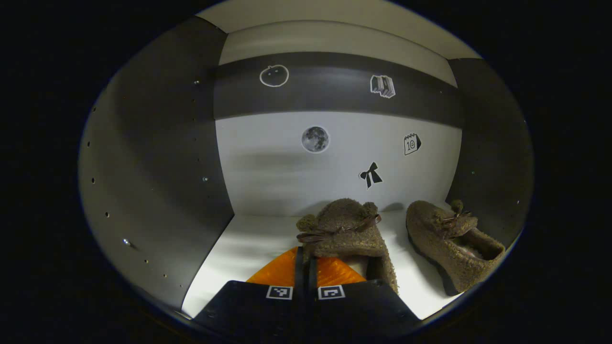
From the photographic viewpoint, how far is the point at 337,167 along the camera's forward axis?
232 millimetres

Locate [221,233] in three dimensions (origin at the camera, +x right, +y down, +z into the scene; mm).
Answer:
(-145, 116, 218)

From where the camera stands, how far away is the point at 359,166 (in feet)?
0.755

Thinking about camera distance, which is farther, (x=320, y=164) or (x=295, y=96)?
(x=320, y=164)

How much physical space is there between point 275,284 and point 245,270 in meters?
0.124

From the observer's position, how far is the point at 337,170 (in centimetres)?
23.4

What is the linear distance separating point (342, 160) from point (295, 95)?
13.1 cm

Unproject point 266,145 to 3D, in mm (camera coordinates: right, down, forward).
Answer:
(-60, -51, 223)

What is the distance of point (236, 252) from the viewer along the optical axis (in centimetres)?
18.4

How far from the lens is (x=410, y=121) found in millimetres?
194

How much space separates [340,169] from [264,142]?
0.126 meters

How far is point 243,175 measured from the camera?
244mm

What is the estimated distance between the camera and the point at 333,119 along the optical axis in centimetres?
20.3

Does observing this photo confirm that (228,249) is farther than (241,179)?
No

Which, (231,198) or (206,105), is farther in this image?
(231,198)

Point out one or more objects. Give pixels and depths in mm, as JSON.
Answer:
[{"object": "white shelf", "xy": [248, 248], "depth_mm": 195}, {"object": "brown fuzzy shoe", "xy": [345, 229], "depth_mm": 129}]

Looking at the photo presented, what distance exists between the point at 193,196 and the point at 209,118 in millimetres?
135

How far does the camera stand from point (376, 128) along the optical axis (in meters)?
0.205
